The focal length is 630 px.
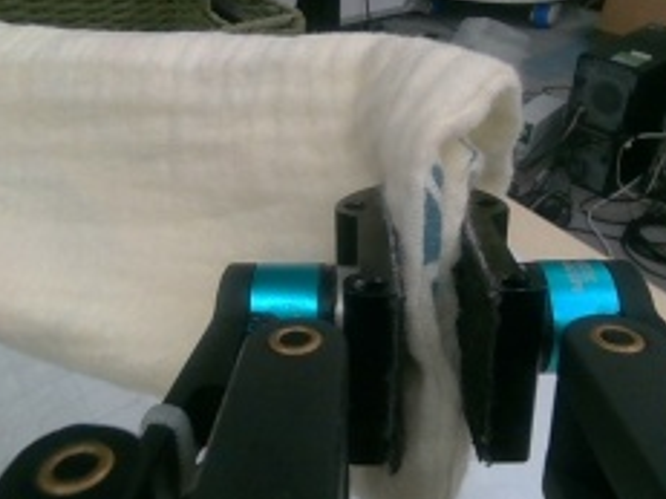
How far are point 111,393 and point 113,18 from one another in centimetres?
45.1

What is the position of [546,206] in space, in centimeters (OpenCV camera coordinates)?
(55.5, -11.3, 160.7)

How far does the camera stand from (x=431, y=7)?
2890 mm

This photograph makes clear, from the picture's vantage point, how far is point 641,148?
1.589 m

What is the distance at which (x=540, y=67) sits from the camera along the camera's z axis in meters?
2.422

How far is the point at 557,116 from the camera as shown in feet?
5.761

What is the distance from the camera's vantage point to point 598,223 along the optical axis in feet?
5.178

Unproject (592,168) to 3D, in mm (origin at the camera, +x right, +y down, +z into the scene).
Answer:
(698, -218, 1653)

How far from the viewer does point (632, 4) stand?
7.601 feet

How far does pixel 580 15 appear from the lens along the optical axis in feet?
9.542

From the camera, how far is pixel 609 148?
1592 millimetres

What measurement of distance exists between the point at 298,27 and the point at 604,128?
4.349 feet

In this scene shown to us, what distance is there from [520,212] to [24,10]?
0.497 meters

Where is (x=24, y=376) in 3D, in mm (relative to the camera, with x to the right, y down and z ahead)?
(-169, 69, 350)

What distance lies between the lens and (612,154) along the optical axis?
1.592 meters
